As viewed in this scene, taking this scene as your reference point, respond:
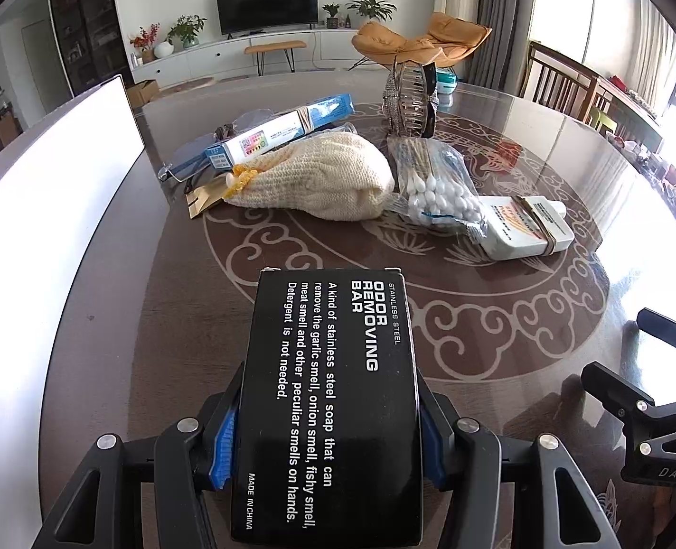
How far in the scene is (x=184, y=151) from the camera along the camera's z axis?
0.210 m

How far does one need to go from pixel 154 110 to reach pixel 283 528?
0.555 metres

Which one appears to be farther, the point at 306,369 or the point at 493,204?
the point at 493,204

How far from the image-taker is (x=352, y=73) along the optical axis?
16.87 inches

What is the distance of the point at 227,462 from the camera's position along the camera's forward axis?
0.225ft

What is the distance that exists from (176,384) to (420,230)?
0.548ft

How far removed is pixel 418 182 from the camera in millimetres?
167

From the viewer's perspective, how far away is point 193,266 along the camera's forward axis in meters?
0.161

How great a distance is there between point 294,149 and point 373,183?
5.8 centimetres

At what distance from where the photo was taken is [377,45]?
1.416 metres

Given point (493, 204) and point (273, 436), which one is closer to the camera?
point (273, 436)

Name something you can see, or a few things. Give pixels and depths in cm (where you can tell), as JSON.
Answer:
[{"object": "cream knitted pouch", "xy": [323, 178], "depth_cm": 15.6}, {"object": "black box", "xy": [332, 392], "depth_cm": 8.6}, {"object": "blue-and-white boxed tube", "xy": [280, 131], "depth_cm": 20.8}, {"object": "white container", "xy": [48, 212]}]

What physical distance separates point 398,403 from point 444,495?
0.059m

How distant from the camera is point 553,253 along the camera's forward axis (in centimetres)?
17.9

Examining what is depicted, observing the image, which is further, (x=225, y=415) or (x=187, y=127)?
(x=187, y=127)

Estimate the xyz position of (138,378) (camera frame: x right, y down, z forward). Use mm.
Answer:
(-102, 52, 117)

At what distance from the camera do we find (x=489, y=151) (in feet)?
0.876

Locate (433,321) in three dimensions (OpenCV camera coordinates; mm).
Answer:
(49, 24, 143)
